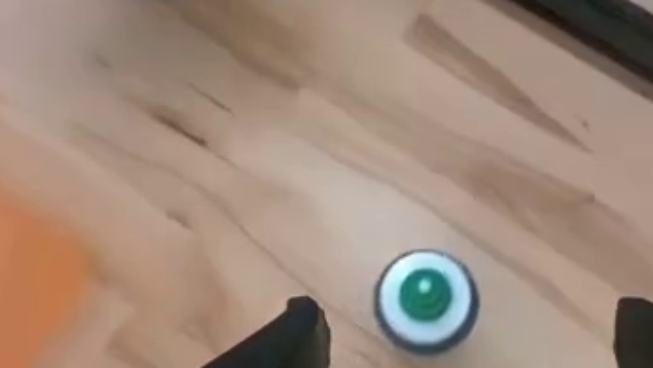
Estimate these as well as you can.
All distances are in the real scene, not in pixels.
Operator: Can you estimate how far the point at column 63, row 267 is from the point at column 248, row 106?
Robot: 114 mm
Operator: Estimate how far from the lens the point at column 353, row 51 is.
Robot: 311 mm
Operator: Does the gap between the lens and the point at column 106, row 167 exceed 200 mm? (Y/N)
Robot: Y
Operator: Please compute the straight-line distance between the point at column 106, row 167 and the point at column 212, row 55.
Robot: 75 mm
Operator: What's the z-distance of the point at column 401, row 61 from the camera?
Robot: 305 mm
